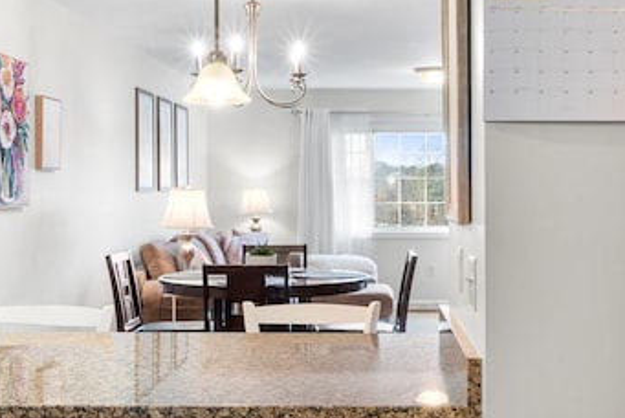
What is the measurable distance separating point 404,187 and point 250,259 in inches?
169

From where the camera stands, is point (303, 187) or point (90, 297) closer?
point (90, 297)

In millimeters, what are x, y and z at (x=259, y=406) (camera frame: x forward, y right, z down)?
(1773, -109, 414)

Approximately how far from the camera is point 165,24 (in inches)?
223

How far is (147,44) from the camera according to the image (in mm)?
6455

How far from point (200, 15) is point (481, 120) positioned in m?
3.95

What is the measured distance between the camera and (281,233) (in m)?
9.48

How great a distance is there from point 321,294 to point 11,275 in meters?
1.62

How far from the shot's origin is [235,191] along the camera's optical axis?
9.50 metres

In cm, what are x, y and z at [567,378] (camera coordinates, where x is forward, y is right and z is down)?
(169, 53, 35)

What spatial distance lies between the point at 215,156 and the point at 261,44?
317cm

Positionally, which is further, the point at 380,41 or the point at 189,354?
the point at 380,41

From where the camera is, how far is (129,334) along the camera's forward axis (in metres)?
2.68

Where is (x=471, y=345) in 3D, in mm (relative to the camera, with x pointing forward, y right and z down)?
(1858, 362, 310)

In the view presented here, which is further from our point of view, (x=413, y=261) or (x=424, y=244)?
(x=424, y=244)

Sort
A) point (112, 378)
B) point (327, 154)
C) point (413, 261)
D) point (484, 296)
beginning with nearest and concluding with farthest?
point (484, 296) < point (112, 378) < point (413, 261) < point (327, 154)

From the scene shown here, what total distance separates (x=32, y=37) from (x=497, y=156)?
146 inches

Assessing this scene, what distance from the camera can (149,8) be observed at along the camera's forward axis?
5154 mm

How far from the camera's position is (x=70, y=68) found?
5289 millimetres

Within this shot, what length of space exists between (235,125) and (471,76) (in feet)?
25.4

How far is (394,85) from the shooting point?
8.97 metres

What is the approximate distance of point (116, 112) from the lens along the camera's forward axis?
20.1ft

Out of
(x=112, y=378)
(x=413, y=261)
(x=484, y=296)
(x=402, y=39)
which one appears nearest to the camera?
(x=484, y=296)
